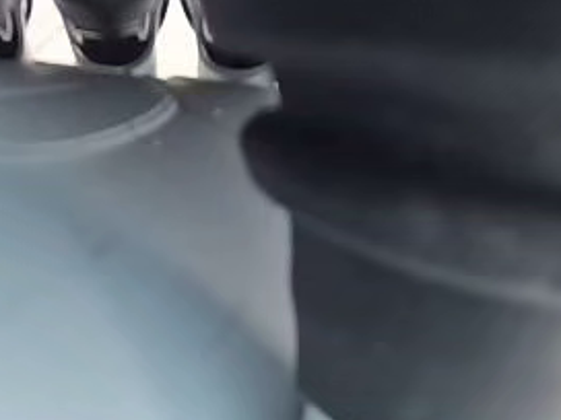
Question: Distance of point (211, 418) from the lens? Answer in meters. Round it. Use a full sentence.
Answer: Relative to the camera, point (211, 418) sits at a depth of 0.08 m.

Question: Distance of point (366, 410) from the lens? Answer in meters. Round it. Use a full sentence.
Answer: Relative to the camera, point (366, 410) sits at a depth of 0.06 m.

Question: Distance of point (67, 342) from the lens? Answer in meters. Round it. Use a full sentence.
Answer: Relative to the camera, point (67, 342) sits at a depth of 0.08 m.

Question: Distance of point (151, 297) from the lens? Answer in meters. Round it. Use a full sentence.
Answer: Relative to the camera, point (151, 297) sits at a depth of 0.08 m.

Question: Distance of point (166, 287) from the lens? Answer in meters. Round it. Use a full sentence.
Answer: Relative to the camera, point (166, 287) sits at a depth of 0.08 m.

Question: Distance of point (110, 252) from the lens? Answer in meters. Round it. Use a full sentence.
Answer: Relative to the camera, point (110, 252) sits at a depth of 0.08 m.

